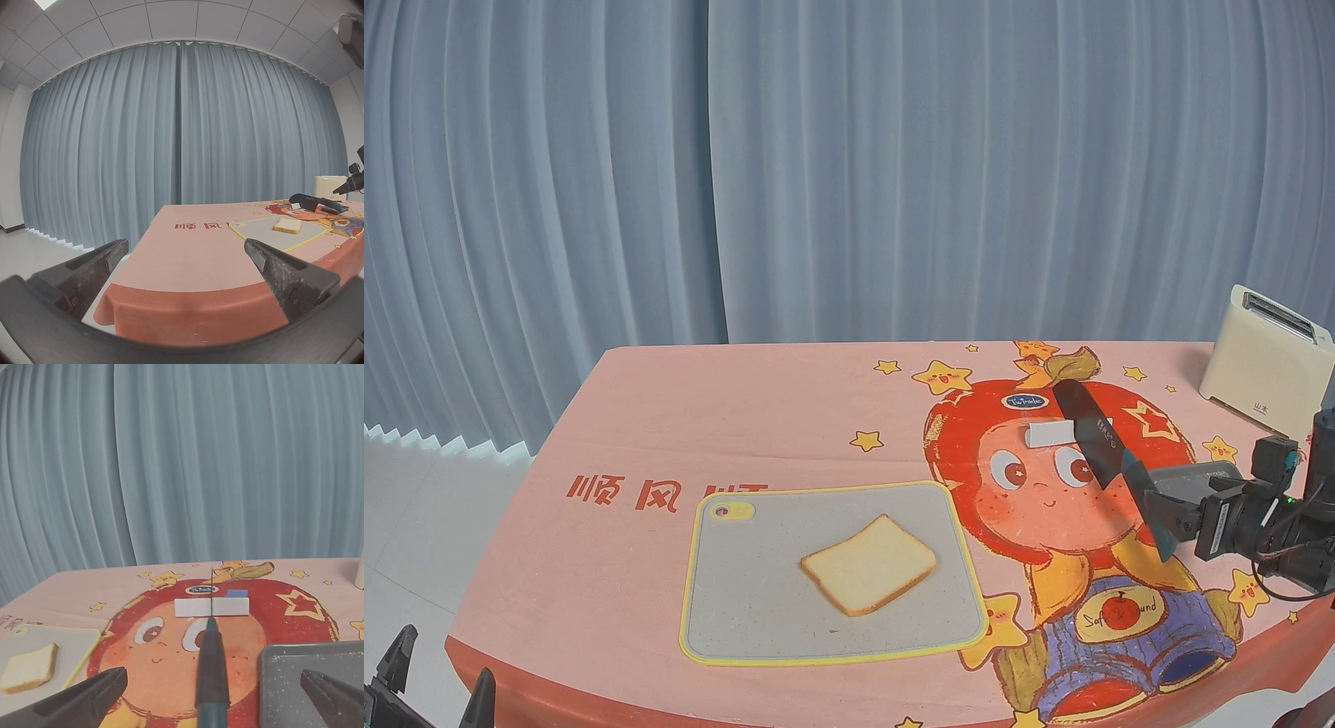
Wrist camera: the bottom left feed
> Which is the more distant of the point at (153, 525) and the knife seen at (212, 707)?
point at (153, 525)
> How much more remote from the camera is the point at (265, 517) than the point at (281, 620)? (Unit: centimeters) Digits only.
65.4
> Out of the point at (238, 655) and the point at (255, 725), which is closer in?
point at (255, 725)
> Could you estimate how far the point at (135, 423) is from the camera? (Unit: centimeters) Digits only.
95.5
